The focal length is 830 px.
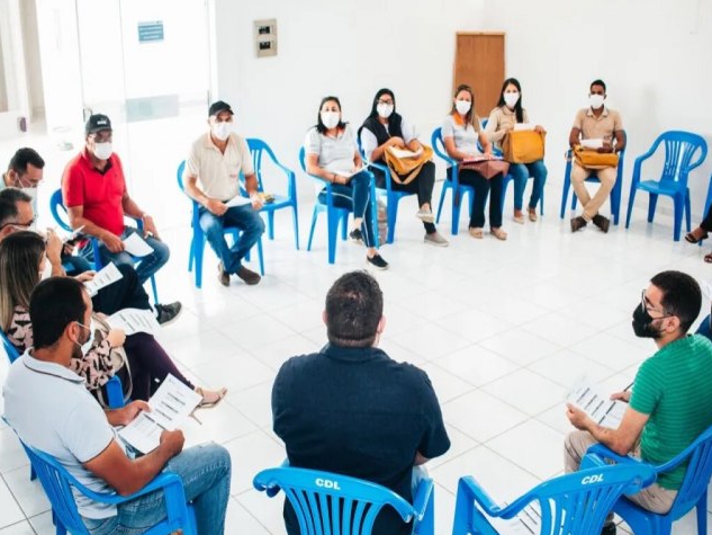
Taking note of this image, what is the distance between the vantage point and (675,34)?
7097mm

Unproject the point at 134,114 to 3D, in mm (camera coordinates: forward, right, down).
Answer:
(6600, -1767, -1220)

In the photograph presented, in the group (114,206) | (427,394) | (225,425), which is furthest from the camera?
(114,206)

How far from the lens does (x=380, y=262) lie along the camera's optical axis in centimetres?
605

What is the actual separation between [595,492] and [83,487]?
4.98 feet

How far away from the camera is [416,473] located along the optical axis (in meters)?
2.67

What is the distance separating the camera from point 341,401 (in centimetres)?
234

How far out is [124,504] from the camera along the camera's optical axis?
2637mm

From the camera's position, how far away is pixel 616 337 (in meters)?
5.05

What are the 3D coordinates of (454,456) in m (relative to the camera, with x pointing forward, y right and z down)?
(3.78, 0.45, 0.86)

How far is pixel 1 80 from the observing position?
354 inches

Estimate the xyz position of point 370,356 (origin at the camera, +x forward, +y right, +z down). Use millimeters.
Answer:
(2406, 43, 258)

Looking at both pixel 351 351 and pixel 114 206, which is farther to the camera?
pixel 114 206

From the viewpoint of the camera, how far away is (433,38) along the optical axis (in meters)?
8.08

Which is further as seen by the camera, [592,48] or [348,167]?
[592,48]

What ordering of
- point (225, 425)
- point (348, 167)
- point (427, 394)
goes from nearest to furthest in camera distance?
point (427, 394)
point (225, 425)
point (348, 167)

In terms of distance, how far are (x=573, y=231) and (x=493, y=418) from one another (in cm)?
325

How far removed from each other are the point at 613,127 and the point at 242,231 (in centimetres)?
348

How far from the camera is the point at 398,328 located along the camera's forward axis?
512 centimetres

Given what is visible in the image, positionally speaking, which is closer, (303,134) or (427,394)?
(427,394)

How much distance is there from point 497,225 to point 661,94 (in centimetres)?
197

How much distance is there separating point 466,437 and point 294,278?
2.26 metres

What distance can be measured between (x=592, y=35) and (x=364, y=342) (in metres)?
6.18
